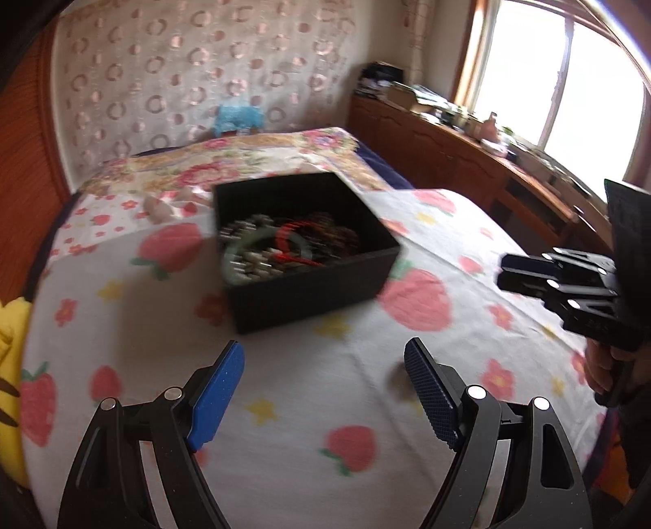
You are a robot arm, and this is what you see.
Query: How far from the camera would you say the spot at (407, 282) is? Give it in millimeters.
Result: Roughly 232 millimeters from the viewpoint.
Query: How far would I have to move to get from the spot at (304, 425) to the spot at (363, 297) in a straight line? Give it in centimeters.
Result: That's roughly 11 centimeters.
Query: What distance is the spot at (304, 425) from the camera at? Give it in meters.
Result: The spot at (304, 425) sits about 0.14 meters away.
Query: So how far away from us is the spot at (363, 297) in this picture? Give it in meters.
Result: Looks like 0.20 meters.
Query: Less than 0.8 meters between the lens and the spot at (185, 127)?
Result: No.
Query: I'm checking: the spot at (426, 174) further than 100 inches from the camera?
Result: No.
